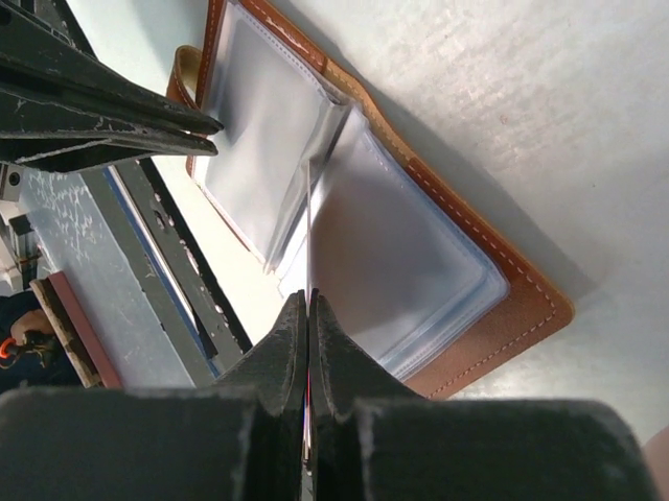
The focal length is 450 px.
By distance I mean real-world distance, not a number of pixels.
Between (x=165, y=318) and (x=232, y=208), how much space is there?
7.60 inches

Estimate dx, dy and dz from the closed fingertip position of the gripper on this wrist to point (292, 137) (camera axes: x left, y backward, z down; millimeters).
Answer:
(6, -7, -56)

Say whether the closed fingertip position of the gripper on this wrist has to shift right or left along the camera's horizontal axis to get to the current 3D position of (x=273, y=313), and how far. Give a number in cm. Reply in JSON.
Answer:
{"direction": "left", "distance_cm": 2.4}

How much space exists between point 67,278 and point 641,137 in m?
0.68

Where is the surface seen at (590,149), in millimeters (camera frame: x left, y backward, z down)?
(-56, -101, -22)

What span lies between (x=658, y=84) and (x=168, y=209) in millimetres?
255

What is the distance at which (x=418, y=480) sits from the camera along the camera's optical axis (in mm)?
29

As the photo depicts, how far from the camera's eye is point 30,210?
61.2cm

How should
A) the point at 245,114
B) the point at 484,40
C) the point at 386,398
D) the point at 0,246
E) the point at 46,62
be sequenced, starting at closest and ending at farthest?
the point at 386,398 → the point at 484,40 → the point at 46,62 → the point at 245,114 → the point at 0,246

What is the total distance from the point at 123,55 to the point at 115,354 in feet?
1.49

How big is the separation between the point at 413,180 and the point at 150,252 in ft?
0.82

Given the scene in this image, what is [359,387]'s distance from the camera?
7.5cm

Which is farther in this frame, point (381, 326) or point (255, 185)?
point (255, 185)

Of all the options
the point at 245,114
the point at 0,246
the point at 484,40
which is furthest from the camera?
the point at 0,246

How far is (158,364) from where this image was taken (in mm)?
440

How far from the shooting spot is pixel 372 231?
147 mm

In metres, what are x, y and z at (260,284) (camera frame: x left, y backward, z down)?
(0.039, -0.233, 0.018)

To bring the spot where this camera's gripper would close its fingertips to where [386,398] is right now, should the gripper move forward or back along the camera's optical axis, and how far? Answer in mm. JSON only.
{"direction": "back", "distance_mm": 78}

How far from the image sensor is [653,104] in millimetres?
91

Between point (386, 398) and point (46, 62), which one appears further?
point (46, 62)

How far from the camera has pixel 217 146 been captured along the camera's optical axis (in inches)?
7.58

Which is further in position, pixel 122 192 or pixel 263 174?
pixel 122 192

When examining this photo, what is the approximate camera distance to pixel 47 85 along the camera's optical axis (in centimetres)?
14.5

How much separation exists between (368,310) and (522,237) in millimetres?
58

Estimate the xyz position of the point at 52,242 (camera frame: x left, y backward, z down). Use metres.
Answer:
(0.381, -0.588, -0.011)

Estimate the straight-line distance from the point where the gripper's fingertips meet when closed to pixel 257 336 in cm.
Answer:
12.4

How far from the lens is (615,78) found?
0.09 metres
